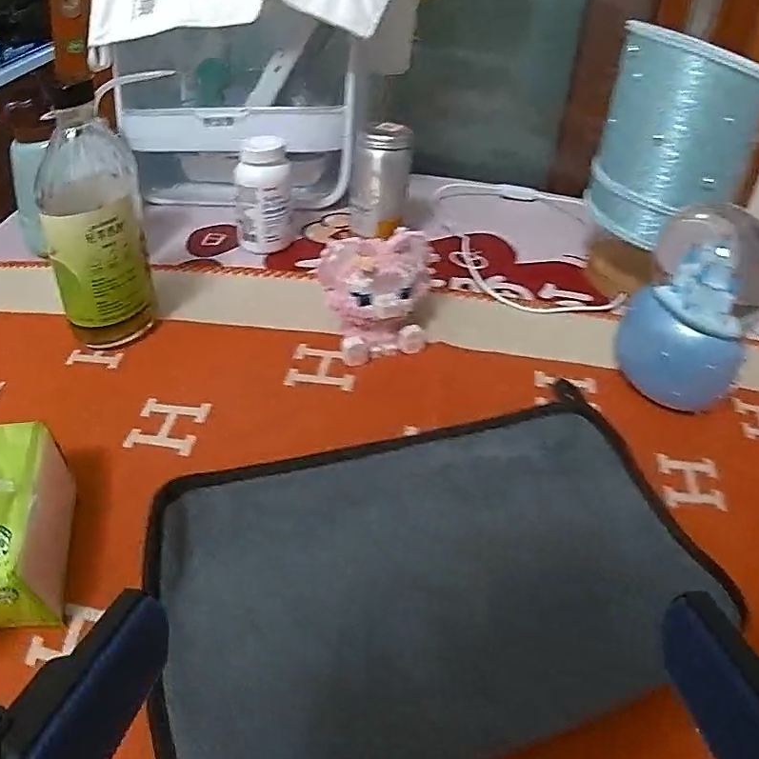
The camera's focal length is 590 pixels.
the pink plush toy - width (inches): 2.8
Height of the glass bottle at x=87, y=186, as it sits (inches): 7.1
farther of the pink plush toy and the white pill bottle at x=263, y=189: white pill bottle
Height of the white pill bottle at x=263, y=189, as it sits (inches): 3.9
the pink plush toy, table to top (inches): 3.0
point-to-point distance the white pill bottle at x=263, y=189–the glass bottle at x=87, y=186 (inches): 6.9
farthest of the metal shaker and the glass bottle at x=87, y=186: metal shaker
